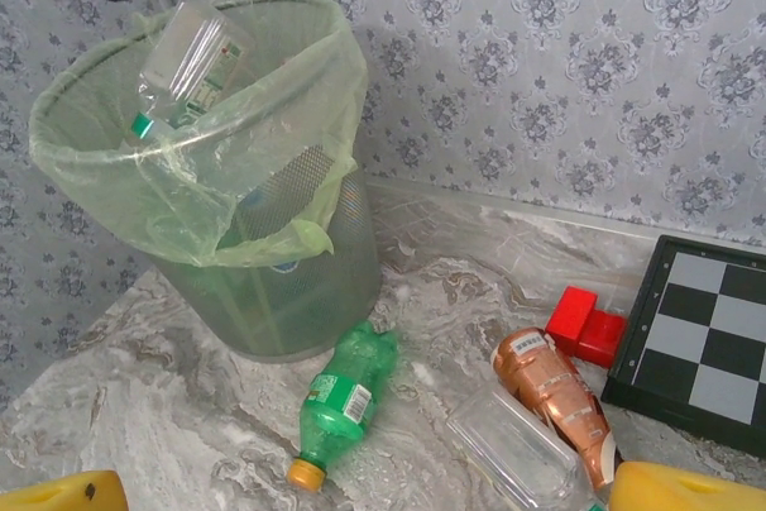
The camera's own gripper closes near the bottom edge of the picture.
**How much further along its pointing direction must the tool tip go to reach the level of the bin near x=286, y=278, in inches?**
13.1

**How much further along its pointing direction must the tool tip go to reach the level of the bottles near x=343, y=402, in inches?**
10.9

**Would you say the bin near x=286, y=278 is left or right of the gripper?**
left

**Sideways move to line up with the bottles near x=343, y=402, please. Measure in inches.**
left 0.7

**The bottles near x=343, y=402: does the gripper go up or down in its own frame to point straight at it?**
down

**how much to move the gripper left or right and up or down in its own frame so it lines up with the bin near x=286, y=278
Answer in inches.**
left 2.6, down 3.6

